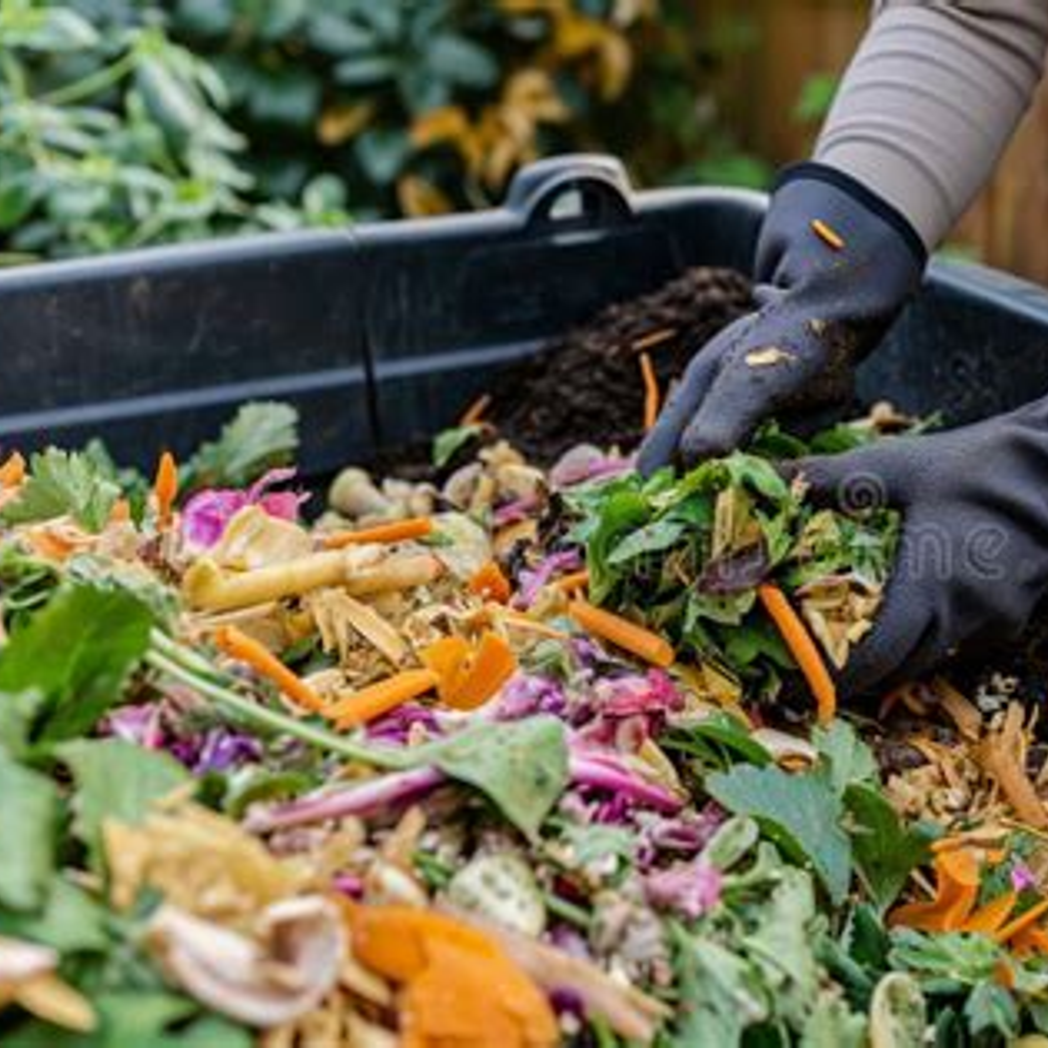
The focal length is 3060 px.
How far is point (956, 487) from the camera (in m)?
1.475
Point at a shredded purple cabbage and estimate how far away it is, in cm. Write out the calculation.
Position in the image: (347, 800)
Opposite edges: (247, 823), (440, 776)
Apparent size = sqrt((440 - 247)^2 + (823 - 776)^2) = 199 px
Actual size: about 8.0 cm
Distance from the camera = focal length * actual size / apparent size = 3060 * 8.0 / 199 = 123.0 cm
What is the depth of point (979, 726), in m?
1.528
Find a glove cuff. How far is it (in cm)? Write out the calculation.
Position in the image: (856, 197)
Opposite edges: (790, 164), (926, 251)
Apparent size = sqrt((926 - 790)^2 + (251 - 164)^2) = 161 px
Actual size: about 8.8 cm
Distance from the camera = focal length * actual size / apparent size = 3060 * 8.8 / 161 = 167.3 cm
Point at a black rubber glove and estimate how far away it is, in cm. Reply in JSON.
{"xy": [1016, 497], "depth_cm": 146.8}
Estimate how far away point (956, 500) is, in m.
1.475
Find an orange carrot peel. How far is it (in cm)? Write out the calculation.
Position in the image: (803, 653)
Opposite edges: (766, 583), (833, 716)
Apparent size = sqrt((833 - 766)^2 + (716 - 583)^2) = 149 px
Actual size: about 7.1 cm
Distance from the camera = focal length * actual size / apparent size = 3060 * 7.1 / 149 = 145.8 cm
